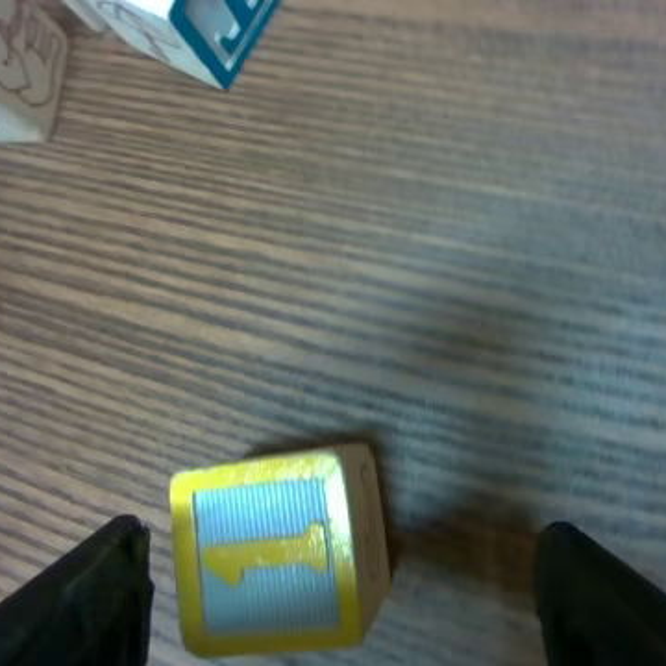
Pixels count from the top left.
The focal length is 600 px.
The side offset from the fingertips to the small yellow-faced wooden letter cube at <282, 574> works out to 0.012 meters left.
